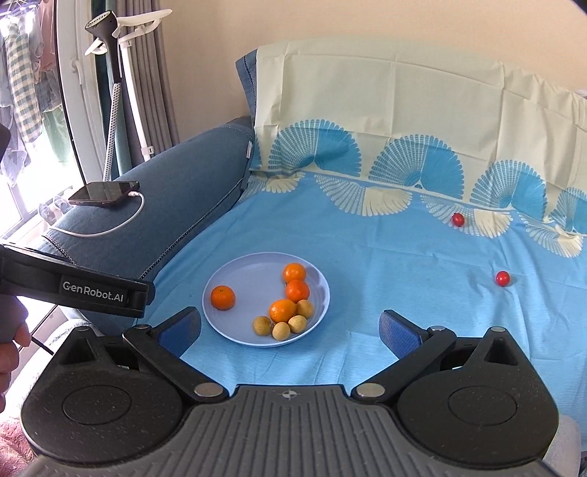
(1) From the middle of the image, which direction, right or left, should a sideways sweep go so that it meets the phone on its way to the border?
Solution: Left.
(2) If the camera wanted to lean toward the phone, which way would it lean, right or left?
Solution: Left.
